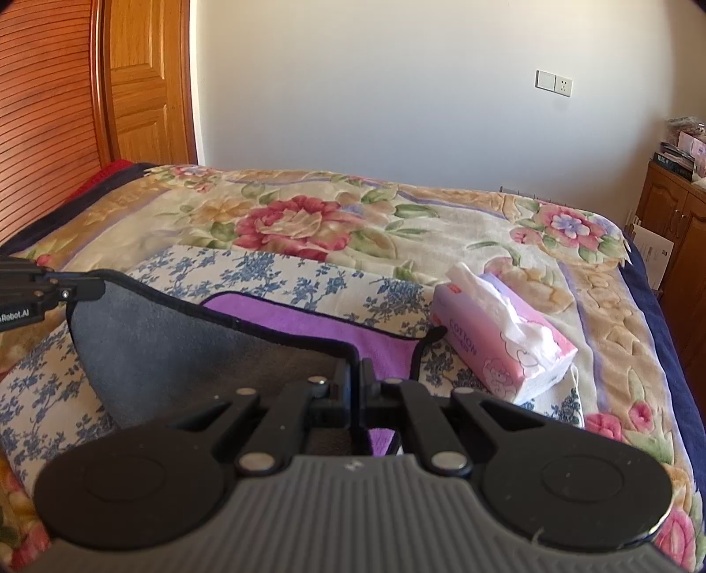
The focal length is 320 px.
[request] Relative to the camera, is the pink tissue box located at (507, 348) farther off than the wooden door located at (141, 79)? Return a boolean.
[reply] False
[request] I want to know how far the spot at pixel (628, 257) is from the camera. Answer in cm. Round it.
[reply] It's about 57 cm away.
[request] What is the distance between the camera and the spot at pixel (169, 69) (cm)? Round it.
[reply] 131 cm.
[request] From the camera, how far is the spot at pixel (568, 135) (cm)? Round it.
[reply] 114 cm from the camera.
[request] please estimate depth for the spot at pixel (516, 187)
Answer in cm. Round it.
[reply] Close to 137 cm.
